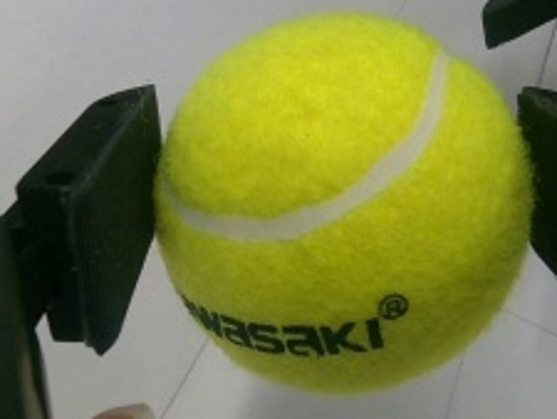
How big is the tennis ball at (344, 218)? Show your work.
Actual size ≈ 5.4 cm
Edge pixels: (344, 13), (344, 390)
Size in pixels = 390 - 13 = 377 px
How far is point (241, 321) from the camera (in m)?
0.07
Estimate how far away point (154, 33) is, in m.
0.29
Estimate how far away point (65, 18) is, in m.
0.29
